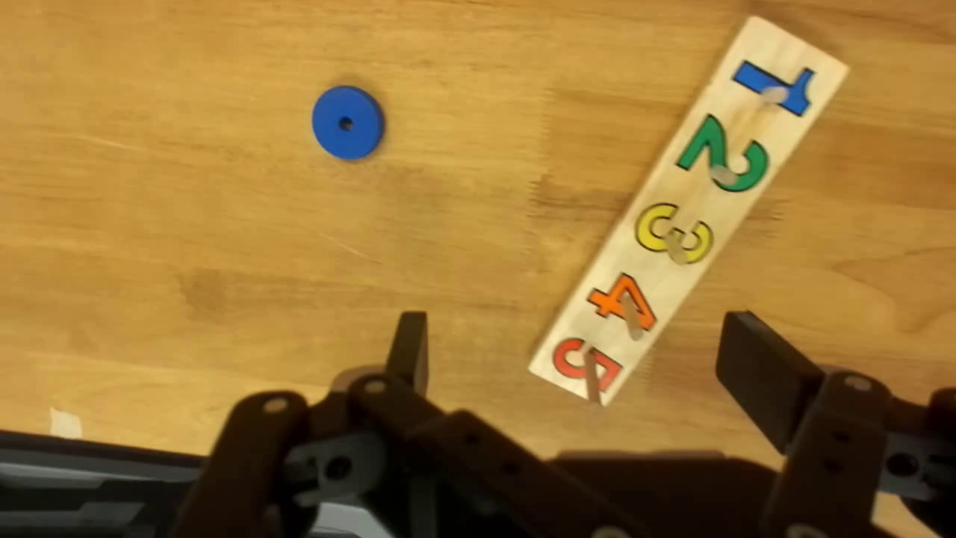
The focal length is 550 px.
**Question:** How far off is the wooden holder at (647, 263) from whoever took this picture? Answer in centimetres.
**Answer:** That's 30.4 centimetres.

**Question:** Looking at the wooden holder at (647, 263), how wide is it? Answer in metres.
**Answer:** About 0.057 metres, judging by the image.

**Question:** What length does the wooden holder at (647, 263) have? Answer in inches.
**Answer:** 8.7 inches or so.

